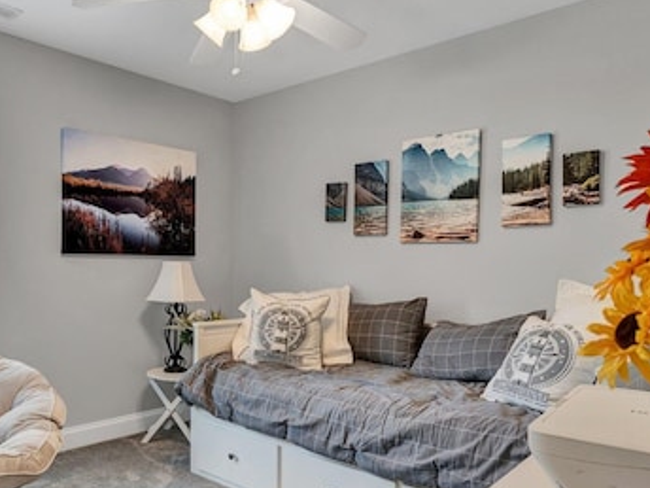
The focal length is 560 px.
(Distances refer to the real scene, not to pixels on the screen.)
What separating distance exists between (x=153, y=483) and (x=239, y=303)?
1.79 metres

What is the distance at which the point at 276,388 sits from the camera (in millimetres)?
2662

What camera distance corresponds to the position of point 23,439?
1.90 m

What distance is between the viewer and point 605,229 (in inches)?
115

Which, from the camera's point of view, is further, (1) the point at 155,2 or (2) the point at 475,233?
(2) the point at 475,233

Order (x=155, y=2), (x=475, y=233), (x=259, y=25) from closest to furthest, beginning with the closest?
(x=259, y=25), (x=155, y=2), (x=475, y=233)

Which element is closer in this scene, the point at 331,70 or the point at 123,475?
the point at 123,475

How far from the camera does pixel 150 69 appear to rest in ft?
12.1

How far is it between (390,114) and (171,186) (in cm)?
157

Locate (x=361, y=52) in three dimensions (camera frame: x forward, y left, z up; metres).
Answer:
(3.56, -0.20, 1.16)

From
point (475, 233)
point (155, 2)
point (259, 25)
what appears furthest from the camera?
point (475, 233)

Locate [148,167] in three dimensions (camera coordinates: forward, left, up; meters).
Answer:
(3.80, 1.23, 0.53)

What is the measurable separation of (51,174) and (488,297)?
2660mm

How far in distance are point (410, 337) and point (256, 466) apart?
3.68 ft

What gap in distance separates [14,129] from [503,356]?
2.91 metres

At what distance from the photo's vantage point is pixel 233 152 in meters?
4.47

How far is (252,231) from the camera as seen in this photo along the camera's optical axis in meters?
4.33

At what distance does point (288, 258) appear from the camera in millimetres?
4111

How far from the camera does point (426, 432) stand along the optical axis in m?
2.18

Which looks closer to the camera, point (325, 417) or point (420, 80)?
point (325, 417)

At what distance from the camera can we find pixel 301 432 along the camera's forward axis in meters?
2.50

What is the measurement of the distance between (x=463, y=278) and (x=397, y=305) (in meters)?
0.40

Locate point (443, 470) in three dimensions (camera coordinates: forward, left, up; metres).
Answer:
(2.11, -0.42, -0.84)
